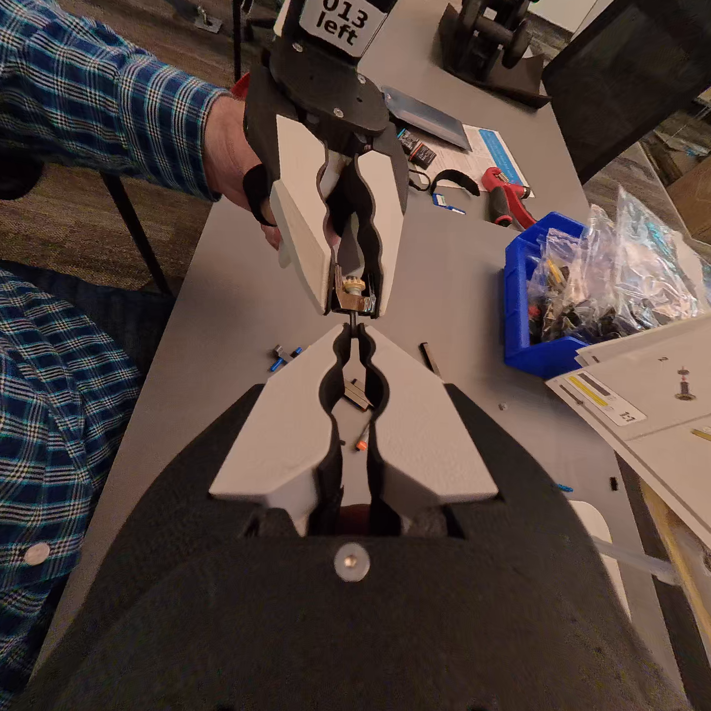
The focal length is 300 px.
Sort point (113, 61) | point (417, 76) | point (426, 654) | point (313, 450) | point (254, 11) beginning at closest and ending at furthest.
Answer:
point (426, 654), point (313, 450), point (113, 61), point (417, 76), point (254, 11)

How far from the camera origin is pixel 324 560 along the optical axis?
4.9 centimetres

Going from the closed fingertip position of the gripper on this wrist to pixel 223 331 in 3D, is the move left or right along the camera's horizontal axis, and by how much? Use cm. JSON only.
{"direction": "left", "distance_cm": 14.3}

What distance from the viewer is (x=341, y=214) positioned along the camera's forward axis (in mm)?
193

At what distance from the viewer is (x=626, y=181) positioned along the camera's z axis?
2.454m

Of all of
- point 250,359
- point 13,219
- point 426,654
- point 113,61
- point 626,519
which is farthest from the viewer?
point 13,219

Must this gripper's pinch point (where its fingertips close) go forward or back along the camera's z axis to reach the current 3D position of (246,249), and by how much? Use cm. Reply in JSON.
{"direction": "forward", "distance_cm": 22.0}

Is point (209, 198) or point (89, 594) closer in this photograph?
point (89, 594)

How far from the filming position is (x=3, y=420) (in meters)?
0.169

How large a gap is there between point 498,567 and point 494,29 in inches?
42.89

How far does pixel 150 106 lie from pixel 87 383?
0.230 meters

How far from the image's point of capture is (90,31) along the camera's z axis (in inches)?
8.24

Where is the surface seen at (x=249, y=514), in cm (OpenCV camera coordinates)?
(-2.1, 3.2, 6.0)

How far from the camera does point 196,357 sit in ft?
0.996

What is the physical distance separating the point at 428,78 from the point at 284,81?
2.713 feet

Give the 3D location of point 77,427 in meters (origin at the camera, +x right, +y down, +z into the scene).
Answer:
(-0.221, 0.057, 0.237)

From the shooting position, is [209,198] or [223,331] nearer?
[209,198]

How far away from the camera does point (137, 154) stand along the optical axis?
226 millimetres

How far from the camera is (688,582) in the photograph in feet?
0.581

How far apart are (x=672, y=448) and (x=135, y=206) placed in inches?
60.59

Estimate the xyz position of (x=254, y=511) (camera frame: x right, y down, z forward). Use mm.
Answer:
(-20, 32, 60)

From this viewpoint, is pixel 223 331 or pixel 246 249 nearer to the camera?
pixel 223 331

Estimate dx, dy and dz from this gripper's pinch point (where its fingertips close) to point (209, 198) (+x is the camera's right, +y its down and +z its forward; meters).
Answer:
(-0.125, -0.119, 0.101)

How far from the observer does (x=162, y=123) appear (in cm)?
20.9

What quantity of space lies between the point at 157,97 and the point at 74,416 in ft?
0.806

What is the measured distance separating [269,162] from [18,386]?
0.202 m

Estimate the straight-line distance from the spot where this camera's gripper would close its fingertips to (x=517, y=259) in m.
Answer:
0.388
